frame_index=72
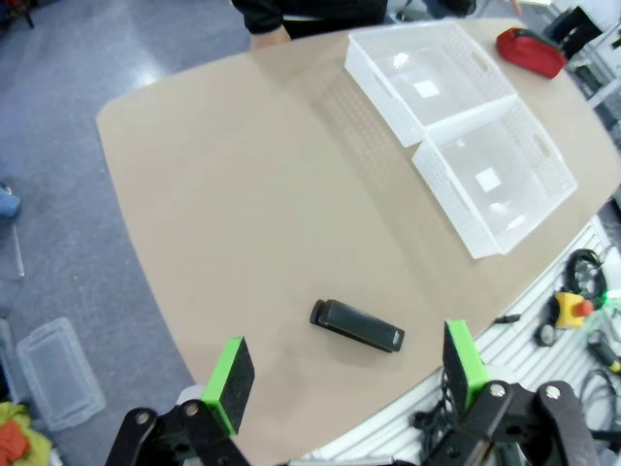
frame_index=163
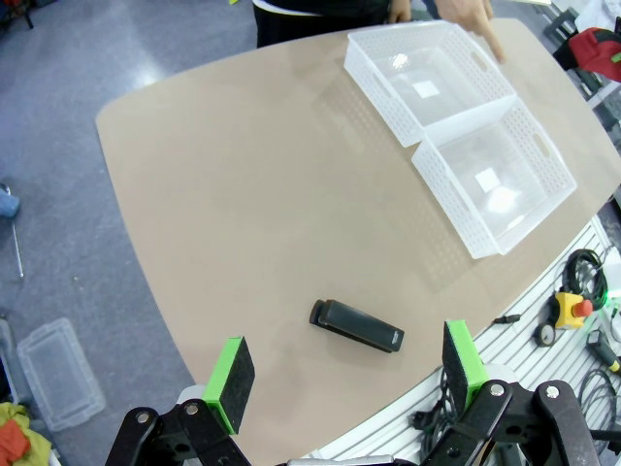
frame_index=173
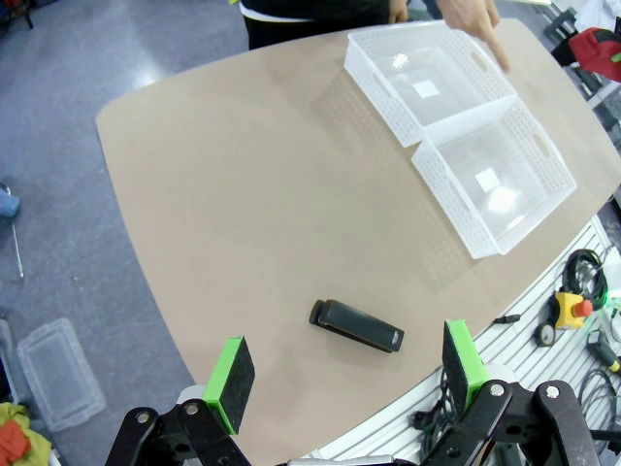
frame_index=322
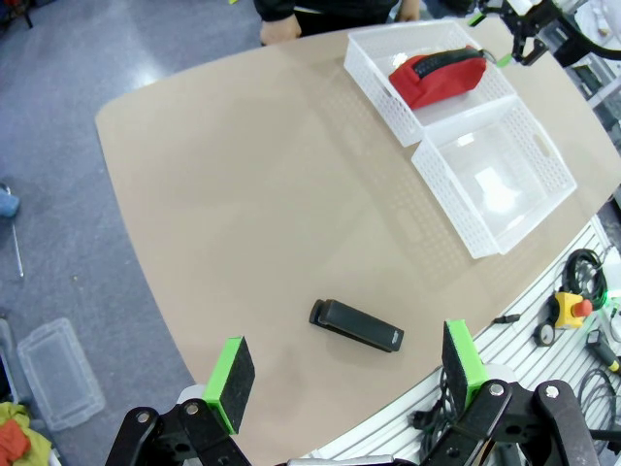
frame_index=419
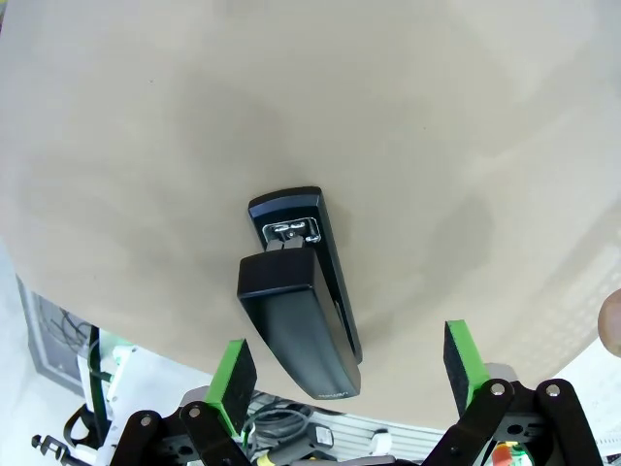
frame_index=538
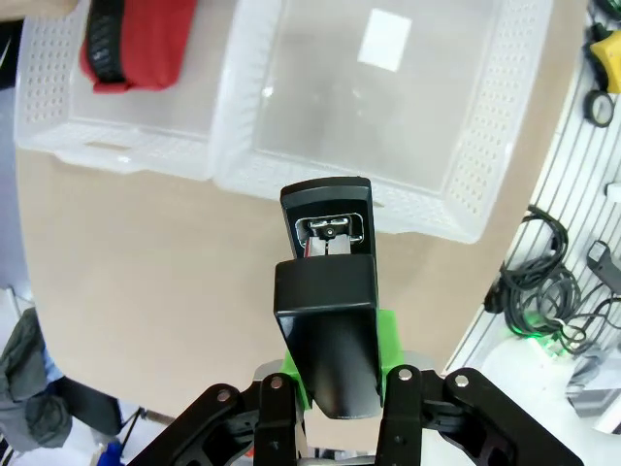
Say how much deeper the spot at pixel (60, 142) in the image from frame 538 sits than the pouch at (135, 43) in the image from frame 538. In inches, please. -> 2.0 in
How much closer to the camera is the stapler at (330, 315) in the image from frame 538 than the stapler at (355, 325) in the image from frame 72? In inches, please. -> 12.7 in
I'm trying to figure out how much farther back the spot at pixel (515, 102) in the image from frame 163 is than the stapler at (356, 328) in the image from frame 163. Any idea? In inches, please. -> 6.6 in
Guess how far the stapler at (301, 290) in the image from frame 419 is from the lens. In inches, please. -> 4.4 in
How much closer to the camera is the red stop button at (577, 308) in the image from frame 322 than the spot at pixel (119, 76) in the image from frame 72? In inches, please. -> 36.5 in
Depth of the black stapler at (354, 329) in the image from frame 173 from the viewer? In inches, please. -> 16.2 in
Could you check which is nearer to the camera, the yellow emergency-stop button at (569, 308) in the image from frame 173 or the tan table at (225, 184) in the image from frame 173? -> the tan table
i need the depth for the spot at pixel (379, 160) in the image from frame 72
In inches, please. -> 21.3 in
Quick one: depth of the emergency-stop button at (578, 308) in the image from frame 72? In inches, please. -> 24.2 in
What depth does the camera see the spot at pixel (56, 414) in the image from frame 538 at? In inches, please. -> 50.1 in
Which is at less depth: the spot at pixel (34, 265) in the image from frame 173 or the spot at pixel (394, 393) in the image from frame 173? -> the spot at pixel (394, 393) in the image from frame 173
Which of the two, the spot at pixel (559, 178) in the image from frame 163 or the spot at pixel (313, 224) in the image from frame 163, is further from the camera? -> the spot at pixel (559, 178) in the image from frame 163
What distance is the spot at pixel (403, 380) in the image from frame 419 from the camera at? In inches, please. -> 9.1 in
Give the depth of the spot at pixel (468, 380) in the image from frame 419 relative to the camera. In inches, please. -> 3.7 in
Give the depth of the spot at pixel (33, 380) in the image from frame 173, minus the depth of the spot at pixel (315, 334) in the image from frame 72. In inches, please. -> 24.0 in
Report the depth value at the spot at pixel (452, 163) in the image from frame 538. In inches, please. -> 12.3 in
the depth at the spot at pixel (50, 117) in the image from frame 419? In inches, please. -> 5.2 in
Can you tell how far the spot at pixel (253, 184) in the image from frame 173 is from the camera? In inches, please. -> 19.2 in
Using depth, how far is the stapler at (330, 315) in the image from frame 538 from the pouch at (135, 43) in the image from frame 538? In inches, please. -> 9.2 in
